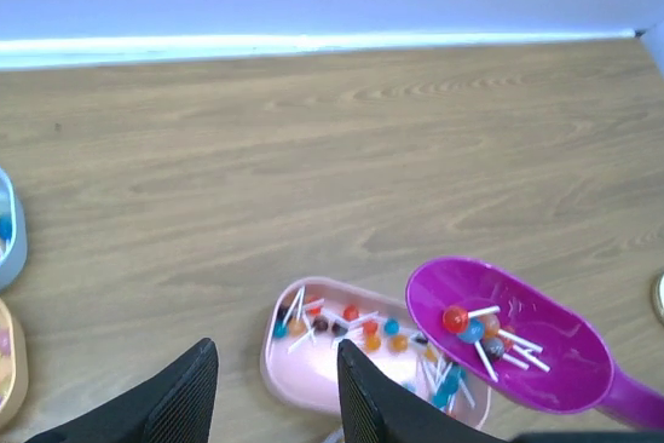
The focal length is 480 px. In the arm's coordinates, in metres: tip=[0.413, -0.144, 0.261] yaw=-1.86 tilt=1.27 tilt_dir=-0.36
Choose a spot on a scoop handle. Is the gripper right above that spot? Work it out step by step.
Scoop handle: at (634, 404)
Spot straight below the gripper: (212, 430)
Offset right in the image ~ 0.213 m
Offset up in the image ~ 0.000 m
Image right, in the arm's axes = (cos(yaw), sin(yaw)) = (cos(-1.86), sin(-1.86)) = (-0.285, -0.958)
Image up, in the arm's axes = (-sin(yaw), cos(yaw)) = (0.958, -0.285)
Move = offset right * image right + offset up * image up = 0.213 * (-0.285, -0.958) + 0.000 * (0.958, -0.285) = (-0.061, -0.204) m
New position = tip + move = (0.413, -0.144) + (-0.061, -0.204) = (0.352, -0.348) m
Distance to move = sqrt((-0.061)**2 + (-0.204)**2) = 0.213 m
Lined up (within 0.02 m)? 0.213 >= 0.02, so no
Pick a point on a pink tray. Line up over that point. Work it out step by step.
Pink tray: at (300, 375)
Spot straight below the gripper: (212, 430)
Offset right in the image ~ 0.070 m
Offset up in the image ~ 0.046 m
Image right, in the arm's axes = (cos(yaw), sin(yaw)) = (cos(-1.86), sin(-1.86)) = (-0.285, -0.958)
Image up, in the arm's axes = (-sin(yaw), cos(yaw)) = (0.958, -0.285)
Move = offset right * image right + offset up * image up = 0.070 * (-0.285, -0.958) + 0.046 * (0.958, -0.285) = (0.024, -0.080) m
New position = tip + move = (0.413, -0.144) + (0.024, -0.080) = (0.437, -0.224) m
Distance to move = sqrt(0.024**2 + (-0.080)**2) = 0.084 m
Already lined up (within 0.02 m)? 0.084 >= 0.02, so no
